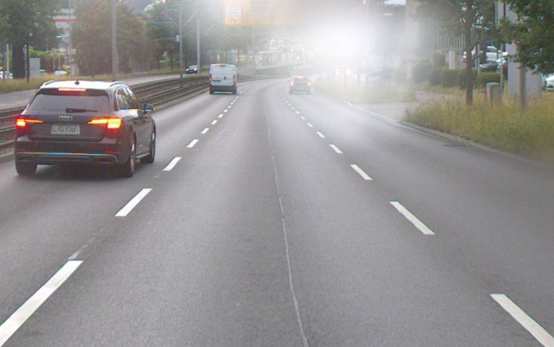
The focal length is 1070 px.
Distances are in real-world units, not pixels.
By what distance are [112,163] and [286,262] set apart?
652 centimetres

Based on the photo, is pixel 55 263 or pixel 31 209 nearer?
pixel 55 263

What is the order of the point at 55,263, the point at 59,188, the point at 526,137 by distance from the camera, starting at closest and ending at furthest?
the point at 55,263 → the point at 59,188 → the point at 526,137

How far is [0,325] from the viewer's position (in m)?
6.77

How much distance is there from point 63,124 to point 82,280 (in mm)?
7090

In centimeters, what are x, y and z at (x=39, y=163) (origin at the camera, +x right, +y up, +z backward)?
(-332, 14, -1502)

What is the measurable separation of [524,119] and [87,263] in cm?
1955

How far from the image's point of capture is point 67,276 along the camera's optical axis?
333 inches

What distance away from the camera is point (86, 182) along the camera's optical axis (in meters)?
15.5

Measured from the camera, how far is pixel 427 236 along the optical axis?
34.7 feet

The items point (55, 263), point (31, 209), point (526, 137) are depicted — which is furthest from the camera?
point (526, 137)

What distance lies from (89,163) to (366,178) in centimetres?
442

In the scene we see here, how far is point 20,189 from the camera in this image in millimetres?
14611

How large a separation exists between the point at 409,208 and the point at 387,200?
104 cm

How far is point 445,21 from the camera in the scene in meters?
32.7

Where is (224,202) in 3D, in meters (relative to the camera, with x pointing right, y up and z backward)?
(-0.65, -0.34, -13.53)

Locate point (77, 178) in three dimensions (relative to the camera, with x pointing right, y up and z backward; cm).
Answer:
(-282, -7, -1521)

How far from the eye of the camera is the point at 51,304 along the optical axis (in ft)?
24.2

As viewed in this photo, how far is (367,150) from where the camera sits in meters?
23.5

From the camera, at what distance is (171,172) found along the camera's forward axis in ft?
58.2

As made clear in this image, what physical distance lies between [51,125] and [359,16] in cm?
5577

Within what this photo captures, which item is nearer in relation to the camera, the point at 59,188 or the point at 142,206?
the point at 142,206
